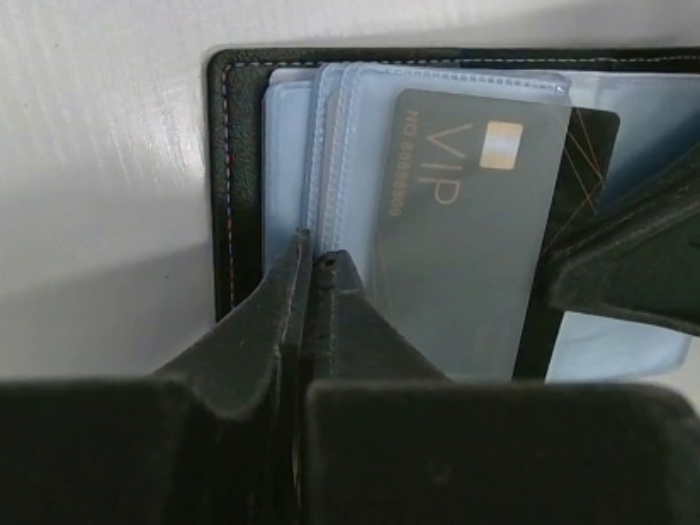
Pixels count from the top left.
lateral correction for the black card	right
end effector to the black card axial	17 mm
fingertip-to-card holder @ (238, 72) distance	46 mm
